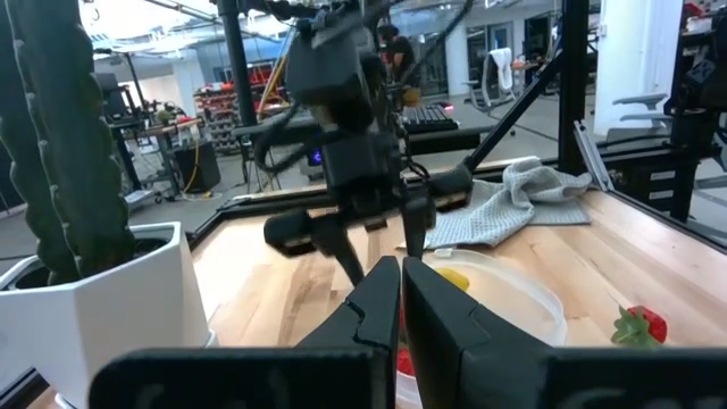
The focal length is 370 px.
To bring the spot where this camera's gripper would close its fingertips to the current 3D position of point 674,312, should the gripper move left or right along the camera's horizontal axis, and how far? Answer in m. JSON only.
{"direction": "right", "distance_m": 0.276}

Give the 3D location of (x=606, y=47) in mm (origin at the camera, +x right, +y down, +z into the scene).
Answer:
(2033, -1354, 3096)

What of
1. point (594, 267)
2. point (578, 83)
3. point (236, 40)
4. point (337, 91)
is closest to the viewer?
point (337, 91)

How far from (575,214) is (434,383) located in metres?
0.57

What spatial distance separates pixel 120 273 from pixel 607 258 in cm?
50.5

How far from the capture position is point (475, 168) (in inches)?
31.74

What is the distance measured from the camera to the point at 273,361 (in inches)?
1.37

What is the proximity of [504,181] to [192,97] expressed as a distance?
4.91 meters

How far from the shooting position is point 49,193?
0.28 meters

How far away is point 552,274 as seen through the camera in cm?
42.8

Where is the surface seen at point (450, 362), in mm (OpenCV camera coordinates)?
(14, 26, 62)

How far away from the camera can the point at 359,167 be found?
29.2cm

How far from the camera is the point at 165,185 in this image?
14.493ft

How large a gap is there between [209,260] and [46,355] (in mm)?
326

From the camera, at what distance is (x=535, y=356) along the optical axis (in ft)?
0.12

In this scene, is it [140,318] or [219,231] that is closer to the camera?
[140,318]

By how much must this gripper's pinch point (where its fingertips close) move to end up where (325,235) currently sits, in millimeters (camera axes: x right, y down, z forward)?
(-46, 6, 205)

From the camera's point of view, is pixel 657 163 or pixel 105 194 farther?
pixel 657 163

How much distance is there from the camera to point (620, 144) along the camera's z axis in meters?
0.76

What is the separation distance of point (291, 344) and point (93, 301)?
7.14 inches

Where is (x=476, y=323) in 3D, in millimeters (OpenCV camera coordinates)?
(20, 21, 66)

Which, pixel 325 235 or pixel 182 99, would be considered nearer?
pixel 325 235

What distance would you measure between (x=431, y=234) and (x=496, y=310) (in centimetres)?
20.2

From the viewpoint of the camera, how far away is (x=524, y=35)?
14.026 ft

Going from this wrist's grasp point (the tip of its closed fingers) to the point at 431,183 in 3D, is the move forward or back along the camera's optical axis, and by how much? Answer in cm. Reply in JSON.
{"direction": "forward", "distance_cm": 21.4}

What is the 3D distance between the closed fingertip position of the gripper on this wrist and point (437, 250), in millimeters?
417

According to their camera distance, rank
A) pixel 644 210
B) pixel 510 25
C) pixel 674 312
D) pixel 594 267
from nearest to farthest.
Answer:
pixel 674 312 → pixel 594 267 → pixel 644 210 → pixel 510 25
